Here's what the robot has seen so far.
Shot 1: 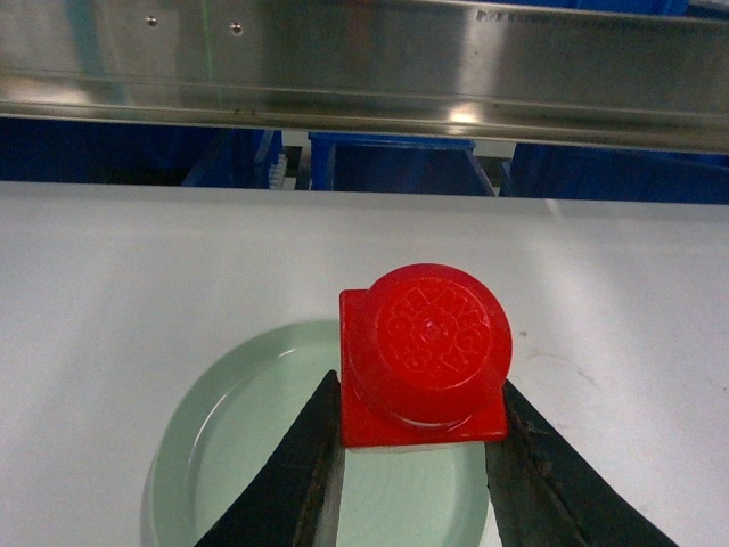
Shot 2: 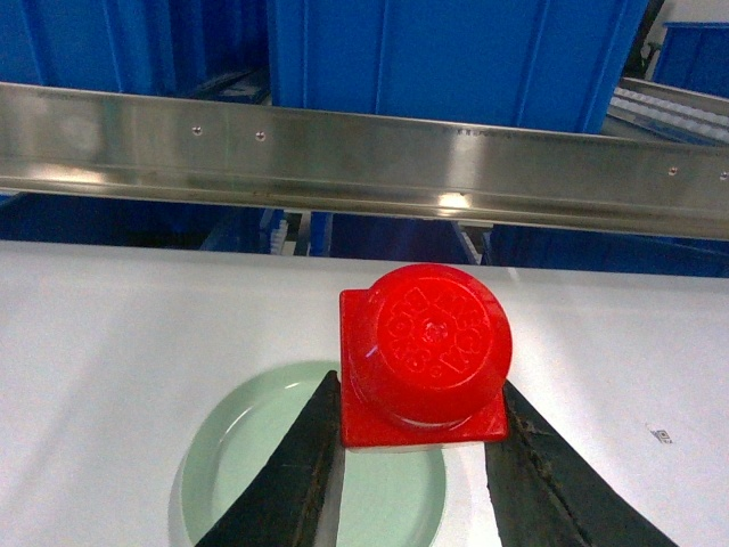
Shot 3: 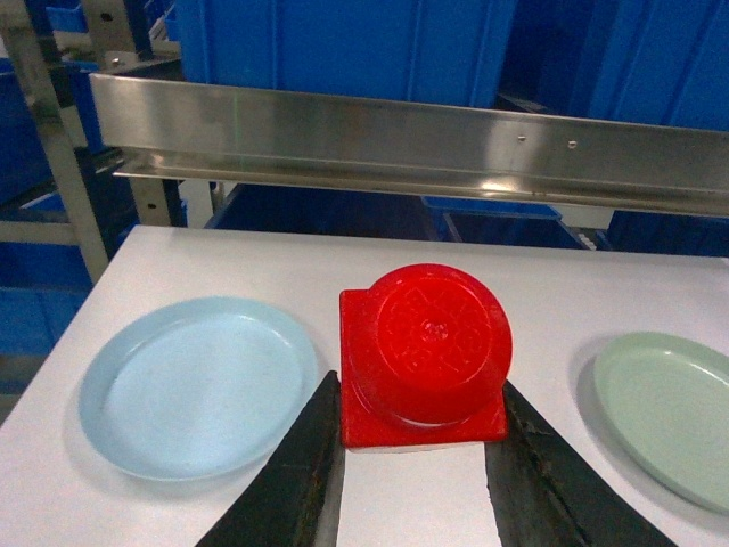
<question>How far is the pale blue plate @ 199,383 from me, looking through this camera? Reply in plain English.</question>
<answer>About 14.9 inches from the camera.</answer>
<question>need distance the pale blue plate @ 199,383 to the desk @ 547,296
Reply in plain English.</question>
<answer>Looks like 14.8 inches.</answer>
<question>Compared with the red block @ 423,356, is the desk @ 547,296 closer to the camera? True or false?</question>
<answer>False</answer>
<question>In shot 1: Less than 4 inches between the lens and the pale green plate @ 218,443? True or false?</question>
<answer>False</answer>
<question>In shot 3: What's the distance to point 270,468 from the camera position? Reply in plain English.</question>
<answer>It's about 2.7 inches away.</answer>
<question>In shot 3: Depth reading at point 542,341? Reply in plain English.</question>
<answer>About 18.1 inches.</answer>
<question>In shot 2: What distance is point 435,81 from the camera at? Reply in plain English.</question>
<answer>That's 15.7 inches.</answer>
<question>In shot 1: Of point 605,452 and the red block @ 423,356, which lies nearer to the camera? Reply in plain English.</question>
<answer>The closer one is the red block @ 423,356.</answer>
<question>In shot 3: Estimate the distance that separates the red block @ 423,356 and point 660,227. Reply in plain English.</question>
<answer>approx 40.4 inches</answer>
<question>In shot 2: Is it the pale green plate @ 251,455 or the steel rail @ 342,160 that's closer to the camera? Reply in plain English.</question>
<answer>The pale green plate is nearer the lens.</answer>
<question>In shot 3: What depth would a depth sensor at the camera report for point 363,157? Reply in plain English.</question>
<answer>18.8 inches, roughly.</answer>
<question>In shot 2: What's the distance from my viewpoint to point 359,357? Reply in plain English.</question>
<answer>Close to 3.0 inches.</answer>
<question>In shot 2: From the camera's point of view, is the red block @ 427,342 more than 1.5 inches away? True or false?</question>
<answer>True</answer>
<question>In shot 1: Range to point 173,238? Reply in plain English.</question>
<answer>The depth is 15.0 inches.</answer>
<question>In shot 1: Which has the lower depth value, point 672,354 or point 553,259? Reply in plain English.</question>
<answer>Point 672,354 sits closer.</answer>
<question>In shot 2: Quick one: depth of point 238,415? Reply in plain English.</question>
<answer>Maybe 13.8 inches.</answer>
